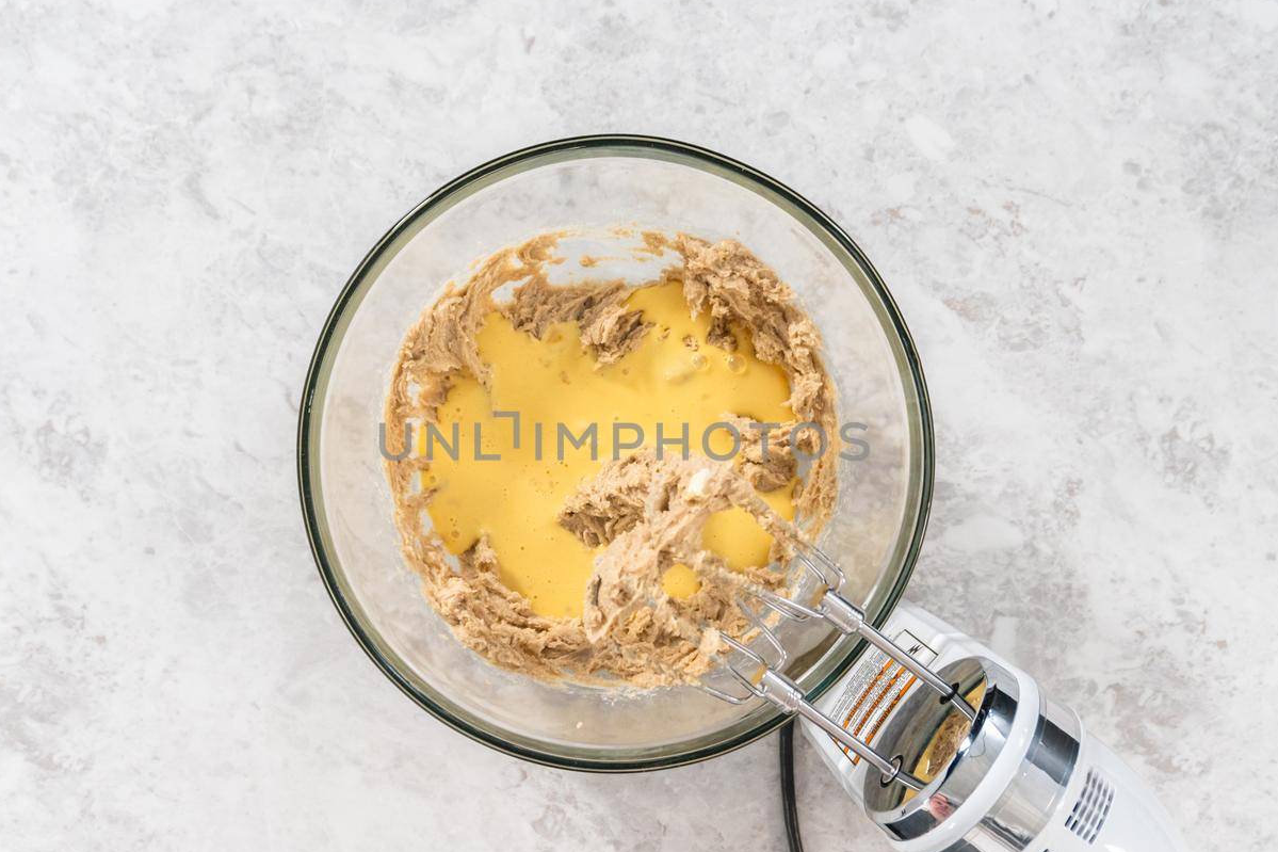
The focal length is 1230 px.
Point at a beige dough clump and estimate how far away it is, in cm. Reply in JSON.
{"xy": [619, 489], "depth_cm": 53.7}
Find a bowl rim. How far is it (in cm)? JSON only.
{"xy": [510, 169], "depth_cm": 51.6}
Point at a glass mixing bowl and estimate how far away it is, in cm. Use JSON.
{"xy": [612, 223], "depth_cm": 54.7}
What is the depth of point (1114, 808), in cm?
46.8
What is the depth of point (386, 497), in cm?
55.2
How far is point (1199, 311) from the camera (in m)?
0.598
